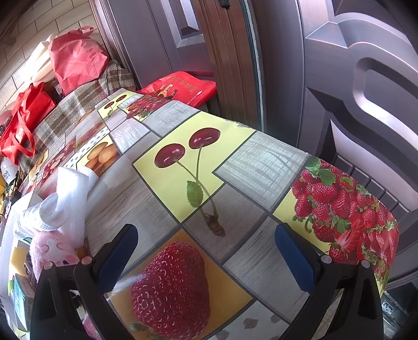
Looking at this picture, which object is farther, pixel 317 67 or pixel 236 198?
pixel 317 67

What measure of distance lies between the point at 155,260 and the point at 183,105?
0.233 meters

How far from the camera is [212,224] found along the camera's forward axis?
124 mm

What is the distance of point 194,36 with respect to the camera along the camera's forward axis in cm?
43.7

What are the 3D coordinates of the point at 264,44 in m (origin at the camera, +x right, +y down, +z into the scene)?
(0.128, -0.290, 0.280)

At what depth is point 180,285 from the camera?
9.8 centimetres

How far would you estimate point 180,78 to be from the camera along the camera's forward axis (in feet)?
2.015

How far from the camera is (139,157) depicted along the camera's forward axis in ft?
0.676

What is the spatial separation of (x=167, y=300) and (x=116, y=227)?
0.299 feet

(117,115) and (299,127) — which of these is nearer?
(117,115)

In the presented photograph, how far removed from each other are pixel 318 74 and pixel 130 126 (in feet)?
1.295

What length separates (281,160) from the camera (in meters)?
0.143

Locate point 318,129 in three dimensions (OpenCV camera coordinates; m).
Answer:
(0.277, -0.105, 0.338)

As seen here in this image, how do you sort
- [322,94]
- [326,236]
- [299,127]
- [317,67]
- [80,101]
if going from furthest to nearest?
[80,101] → [299,127] → [322,94] → [317,67] → [326,236]

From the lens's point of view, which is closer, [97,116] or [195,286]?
[195,286]

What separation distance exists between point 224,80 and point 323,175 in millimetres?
289

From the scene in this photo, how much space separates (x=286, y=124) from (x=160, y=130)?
0.340 meters

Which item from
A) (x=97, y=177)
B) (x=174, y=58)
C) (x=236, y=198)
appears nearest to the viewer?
(x=236, y=198)

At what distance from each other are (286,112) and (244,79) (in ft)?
0.565

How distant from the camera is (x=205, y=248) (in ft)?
0.372

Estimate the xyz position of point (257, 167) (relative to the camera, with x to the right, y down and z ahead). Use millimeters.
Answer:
(45, -3, 146)

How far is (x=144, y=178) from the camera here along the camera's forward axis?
178 millimetres

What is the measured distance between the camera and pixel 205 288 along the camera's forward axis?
0.093 meters
